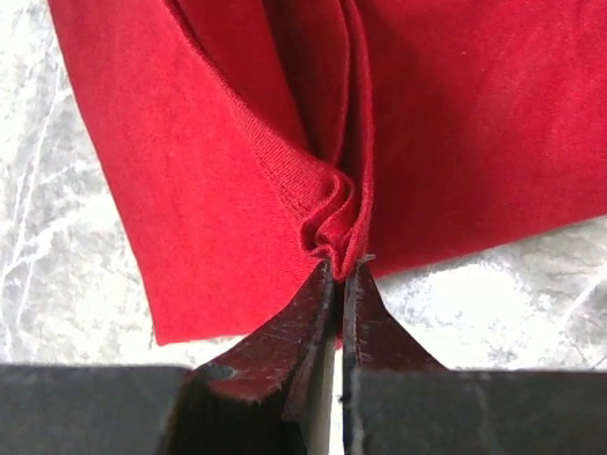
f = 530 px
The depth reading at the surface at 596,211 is 16 centimeters.
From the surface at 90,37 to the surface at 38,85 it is 10 centimeters.
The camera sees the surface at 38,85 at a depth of 35 centimeters.
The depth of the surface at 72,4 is 27 centimeters.
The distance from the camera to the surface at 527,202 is 17 centimeters.
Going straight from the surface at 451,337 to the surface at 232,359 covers 13 centimeters.
